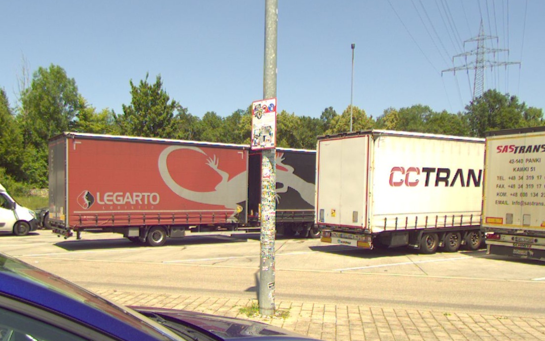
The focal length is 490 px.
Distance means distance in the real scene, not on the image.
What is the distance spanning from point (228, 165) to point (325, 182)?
4.65 metres

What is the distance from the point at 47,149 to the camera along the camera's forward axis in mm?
18101

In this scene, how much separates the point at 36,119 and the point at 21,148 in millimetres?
2909

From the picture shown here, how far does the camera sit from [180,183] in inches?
757

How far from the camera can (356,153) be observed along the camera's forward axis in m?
16.8

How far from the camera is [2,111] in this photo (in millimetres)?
40701

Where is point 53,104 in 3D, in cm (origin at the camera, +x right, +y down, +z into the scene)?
(-1780, -521, 3879)

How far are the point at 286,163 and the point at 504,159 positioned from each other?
877cm

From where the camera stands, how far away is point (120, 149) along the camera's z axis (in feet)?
58.2

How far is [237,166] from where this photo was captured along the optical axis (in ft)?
68.8

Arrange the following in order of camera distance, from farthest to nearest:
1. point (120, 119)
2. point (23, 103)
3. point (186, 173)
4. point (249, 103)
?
point (120, 119) → point (23, 103) → point (186, 173) → point (249, 103)

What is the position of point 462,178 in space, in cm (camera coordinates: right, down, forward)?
(692, 34, 1957)

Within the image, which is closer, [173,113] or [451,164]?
[451,164]

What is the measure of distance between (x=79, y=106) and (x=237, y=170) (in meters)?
25.0

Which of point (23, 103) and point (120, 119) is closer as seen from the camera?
point (23, 103)

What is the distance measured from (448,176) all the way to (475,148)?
6.16 feet

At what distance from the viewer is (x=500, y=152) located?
1709 centimetres

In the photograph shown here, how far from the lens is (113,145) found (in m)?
17.6

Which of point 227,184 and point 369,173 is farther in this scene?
point 227,184

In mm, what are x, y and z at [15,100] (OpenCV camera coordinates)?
(-23553, -6213, 43300)

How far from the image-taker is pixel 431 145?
18.4m

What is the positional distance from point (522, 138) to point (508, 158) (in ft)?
2.25

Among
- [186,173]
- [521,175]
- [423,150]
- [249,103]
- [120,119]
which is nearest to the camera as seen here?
[249,103]
